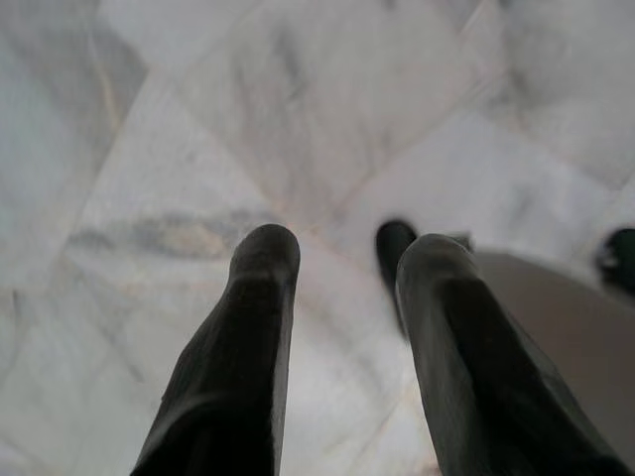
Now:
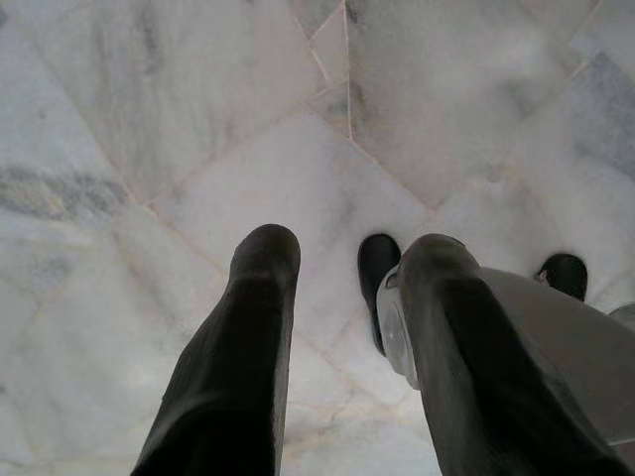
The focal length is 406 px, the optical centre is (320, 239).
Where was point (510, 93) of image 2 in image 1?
out of view
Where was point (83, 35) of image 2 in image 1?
[223, 72]
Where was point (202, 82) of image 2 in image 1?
[351, 98]
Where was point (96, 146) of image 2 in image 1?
[249, 180]
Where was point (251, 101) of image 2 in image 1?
[405, 109]
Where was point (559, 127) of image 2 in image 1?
out of view
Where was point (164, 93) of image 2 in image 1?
[312, 116]
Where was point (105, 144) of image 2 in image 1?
[258, 177]
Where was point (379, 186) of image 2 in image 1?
[555, 176]
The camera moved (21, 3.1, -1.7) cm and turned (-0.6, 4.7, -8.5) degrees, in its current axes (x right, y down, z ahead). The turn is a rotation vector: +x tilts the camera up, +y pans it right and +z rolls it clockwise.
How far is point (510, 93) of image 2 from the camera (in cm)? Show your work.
Match in image 1: out of view, so can't triangulate
Estimated depth ≈ 60.0 cm
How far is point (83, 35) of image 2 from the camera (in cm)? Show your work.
Match in image 1: (223, 72)
Lens distortion: small
With the camera's turn undone = (223, 72) rotated by (0.6, -4.7, 8.5) degrees = (214, 48)
Shift in x = 214 − 83 = 131 px
Pixels from centre = 214 − 320 = -106 px
Depth = (focal length × move right − pixels from centre × move ahead) ÷ shift = (406 × 21 − (-106) × (-1.7)) ÷ 131 = (8526 − 180.2) ÷ 131 = 8345.8 ÷ 131 = 63.7 cm
